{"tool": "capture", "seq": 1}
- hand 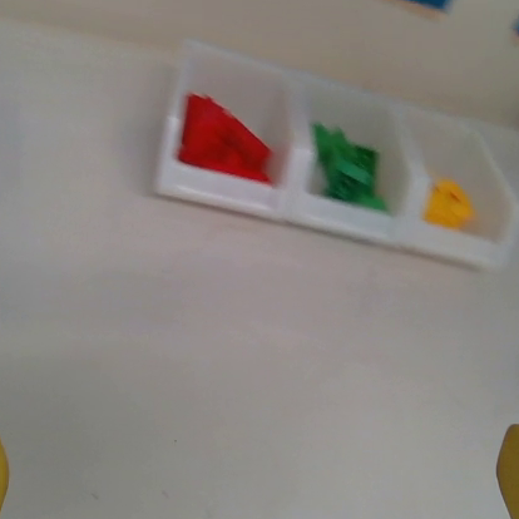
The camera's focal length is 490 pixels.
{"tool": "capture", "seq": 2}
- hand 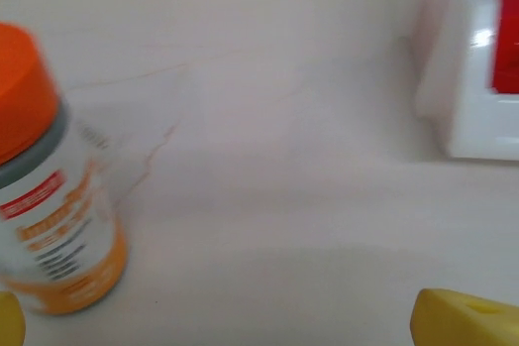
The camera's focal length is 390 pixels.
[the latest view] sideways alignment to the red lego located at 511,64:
6.7in to the right
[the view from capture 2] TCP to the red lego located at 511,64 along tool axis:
6.1in
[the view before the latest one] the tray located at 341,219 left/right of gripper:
right
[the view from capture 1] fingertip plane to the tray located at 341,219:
14.4in
